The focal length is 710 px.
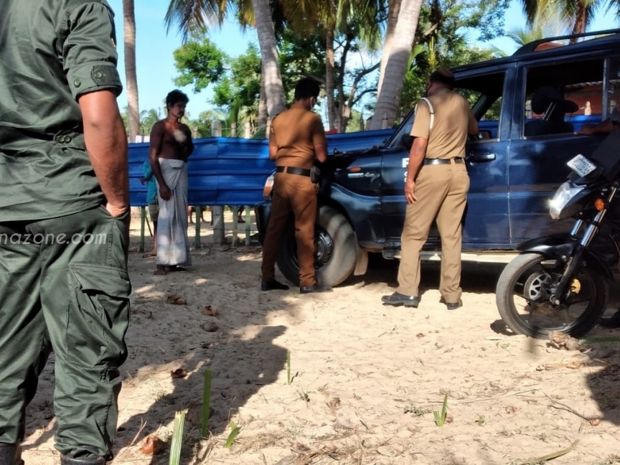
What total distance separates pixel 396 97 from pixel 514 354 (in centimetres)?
589

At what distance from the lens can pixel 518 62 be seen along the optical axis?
563 centimetres

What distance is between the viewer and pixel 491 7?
28.8 m

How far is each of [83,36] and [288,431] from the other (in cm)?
196

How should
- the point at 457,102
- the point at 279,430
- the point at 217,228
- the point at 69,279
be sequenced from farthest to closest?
the point at 217,228 → the point at 457,102 → the point at 279,430 → the point at 69,279

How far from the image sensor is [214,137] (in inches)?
362

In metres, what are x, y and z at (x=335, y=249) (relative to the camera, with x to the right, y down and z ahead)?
(0.24, 0.16, 6.61)

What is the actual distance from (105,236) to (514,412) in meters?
2.16

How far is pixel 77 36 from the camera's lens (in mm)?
2258

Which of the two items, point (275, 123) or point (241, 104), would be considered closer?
point (275, 123)

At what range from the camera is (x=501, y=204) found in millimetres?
5564

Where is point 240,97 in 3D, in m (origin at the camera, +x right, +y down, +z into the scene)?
(-3.39, -6.64, 34.82)

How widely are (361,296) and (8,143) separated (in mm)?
4422

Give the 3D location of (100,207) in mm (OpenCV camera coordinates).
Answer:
(-703, -85, 2398)

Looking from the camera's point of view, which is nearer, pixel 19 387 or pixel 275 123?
pixel 19 387

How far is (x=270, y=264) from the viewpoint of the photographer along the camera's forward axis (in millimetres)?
6626

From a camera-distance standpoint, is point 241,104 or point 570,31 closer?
point 570,31

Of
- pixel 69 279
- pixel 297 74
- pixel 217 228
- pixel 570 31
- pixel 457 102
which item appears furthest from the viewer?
pixel 297 74

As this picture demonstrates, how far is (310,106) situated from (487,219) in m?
1.91

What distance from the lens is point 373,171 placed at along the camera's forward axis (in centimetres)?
631

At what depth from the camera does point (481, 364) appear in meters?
4.25

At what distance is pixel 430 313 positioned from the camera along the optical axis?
18.7 ft

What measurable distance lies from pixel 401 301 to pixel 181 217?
2.81 meters
